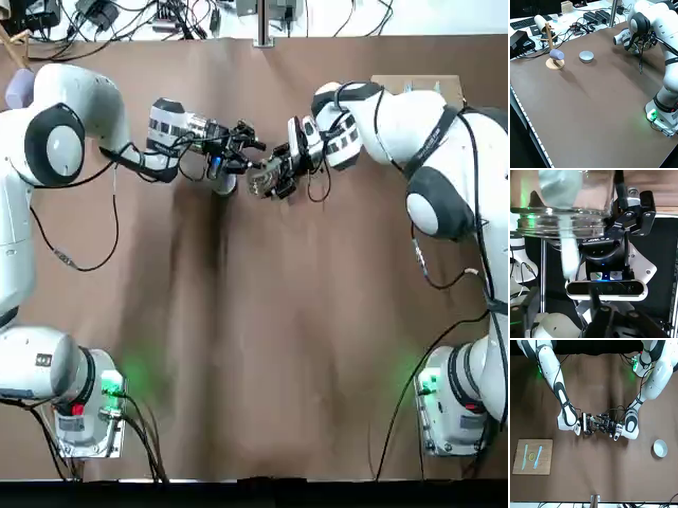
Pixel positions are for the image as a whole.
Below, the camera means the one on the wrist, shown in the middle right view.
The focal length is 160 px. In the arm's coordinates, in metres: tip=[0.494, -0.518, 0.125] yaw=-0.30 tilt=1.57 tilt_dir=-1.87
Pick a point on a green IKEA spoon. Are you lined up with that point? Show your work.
Green IKEA spoon: pixel (558, 176)
Where the gripper would land if it went straight down: (565, 272)
Error right in the image ~ -0.003 m
Error up in the image ~ 0.043 m
Image right, in the arm's axes = (cos(yaw), sin(yaw)) = (cos(-0.30), sin(-0.30)) = (0.955, -0.296)
Image up, in the arm's axes = (-sin(yaw), cos(yaw)) = (0.296, 0.955)
Move = error right * image right + error up * image up = -0.003 * (0.955, -0.296) + 0.043 * (0.296, 0.955) = (0.010, 0.042) m
New position = tip + move = (0.494, -0.518) + (0.010, 0.042) = (0.504, -0.476) m
Distance to move = sqrt(0.010**2 + 0.042**2) = 0.043 m
Lined up (within 0.02 m)? 0.043 >= 0.02, so no
